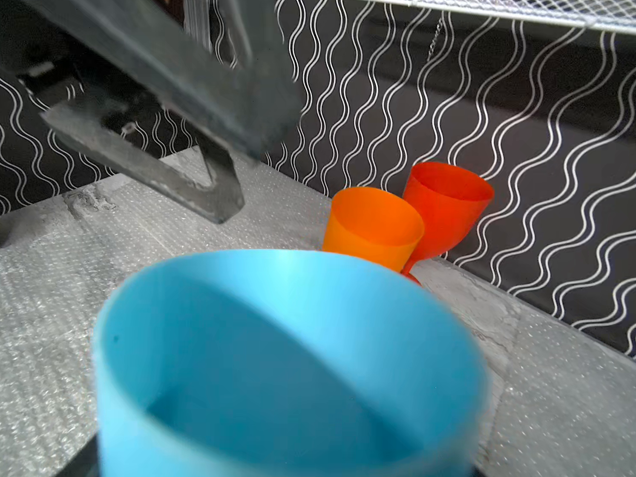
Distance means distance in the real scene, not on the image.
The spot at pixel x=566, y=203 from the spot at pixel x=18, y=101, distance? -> 83.2 centimeters
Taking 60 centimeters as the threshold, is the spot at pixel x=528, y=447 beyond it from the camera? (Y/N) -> N
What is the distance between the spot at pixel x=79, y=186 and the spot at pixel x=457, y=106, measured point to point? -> 70.2 centimeters
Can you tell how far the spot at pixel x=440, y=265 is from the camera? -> 50.1 centimeters
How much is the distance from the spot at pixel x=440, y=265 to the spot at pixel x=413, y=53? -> 30.6 centimeters
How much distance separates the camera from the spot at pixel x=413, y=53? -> 44.9 centimeters
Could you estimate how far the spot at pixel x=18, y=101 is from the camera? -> 40.5 centimeters
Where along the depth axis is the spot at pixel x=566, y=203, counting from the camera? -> 42.7 centimeters
